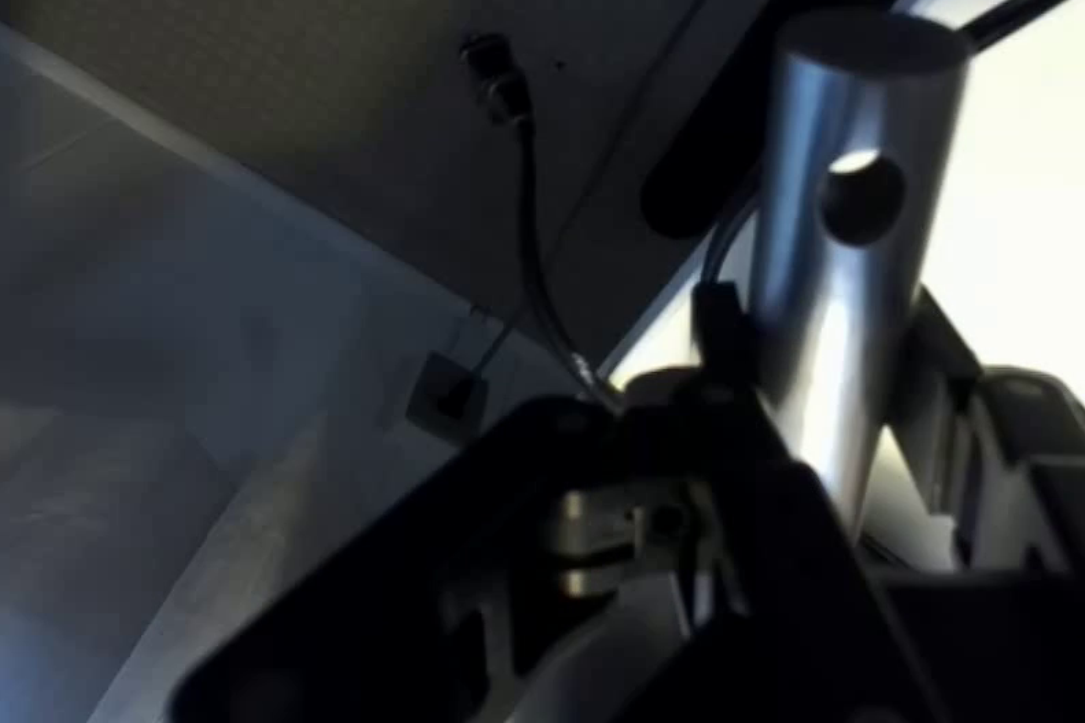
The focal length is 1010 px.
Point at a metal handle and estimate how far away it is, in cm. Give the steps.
Position in the image: (860, 147)
Edges: (753, 242), (919, 280)
Apparent size = √((919 - 753)² + (280 - 242)²) = 170 px
Actual size ≈ 2.4 cm
Depth = focal length · actual size / apparent size = 1010 · 2.4 / 170 = 14.3 cm
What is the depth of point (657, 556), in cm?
12.3
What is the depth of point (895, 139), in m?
0.130
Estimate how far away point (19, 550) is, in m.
0.472
